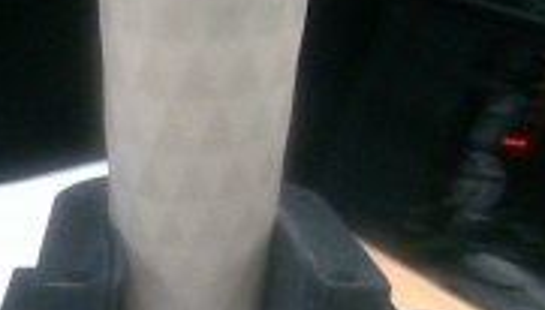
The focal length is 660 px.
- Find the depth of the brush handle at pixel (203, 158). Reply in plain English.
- The image puts the brush handle at pixel (203, 158) at a depth of 3.1 inches.
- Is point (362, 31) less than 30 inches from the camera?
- nope
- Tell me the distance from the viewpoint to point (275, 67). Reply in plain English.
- The depth at point (275, 67) is 3.1 inches.
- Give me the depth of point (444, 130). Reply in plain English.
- From the look of it, point (444, 130) is 60.0 inches from the camera.
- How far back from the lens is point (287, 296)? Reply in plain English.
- The depth of point (287, 296) is 3.4 inches.
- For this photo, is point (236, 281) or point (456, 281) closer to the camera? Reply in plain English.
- Of point (236, 281) and point (456, 281), the lower depth value goes to point (236, 281).
